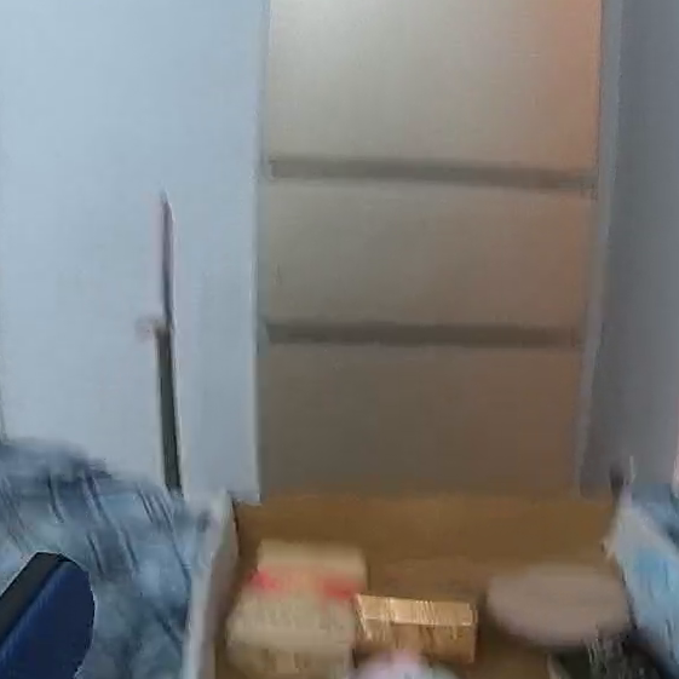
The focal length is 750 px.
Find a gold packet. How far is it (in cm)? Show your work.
Position in the image: (419, 620)
Opposite edges: (357, 626), (477, 635)
Apparent size = sqrt((477 - 357)**2 + (635 - 626)**2) = 120 px
Real size ~ 5.1 cm
Depth = focal length * real size / apparent size = 750 * 5.1 / 120 = 31.9 cm
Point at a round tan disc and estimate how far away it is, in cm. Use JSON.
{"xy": [554, 600], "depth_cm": 34.5}
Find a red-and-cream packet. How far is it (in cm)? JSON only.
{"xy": [288, 610], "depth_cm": 32.6}
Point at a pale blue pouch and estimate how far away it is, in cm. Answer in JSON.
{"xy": [659, 591], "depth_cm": 31.4}
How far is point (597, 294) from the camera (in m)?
1.749
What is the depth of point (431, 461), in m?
1.192
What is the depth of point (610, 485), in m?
1.643
